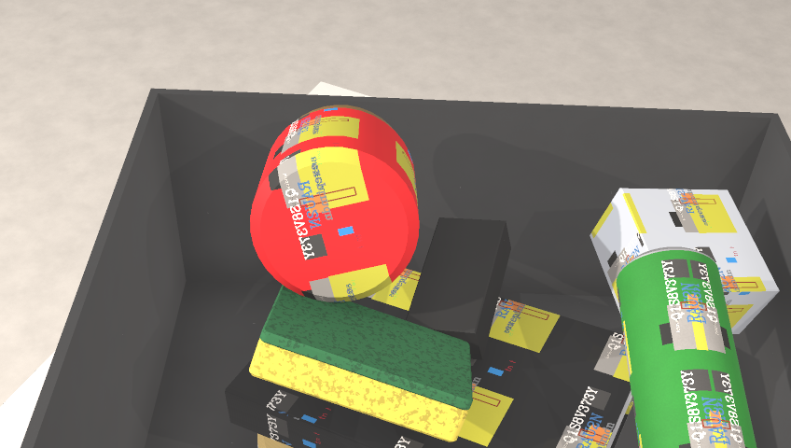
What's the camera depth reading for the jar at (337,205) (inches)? 19.6 inches
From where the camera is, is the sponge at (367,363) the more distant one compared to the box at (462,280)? no
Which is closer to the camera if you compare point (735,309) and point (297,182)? point (297,182)
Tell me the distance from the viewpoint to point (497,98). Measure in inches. 90.1 inches
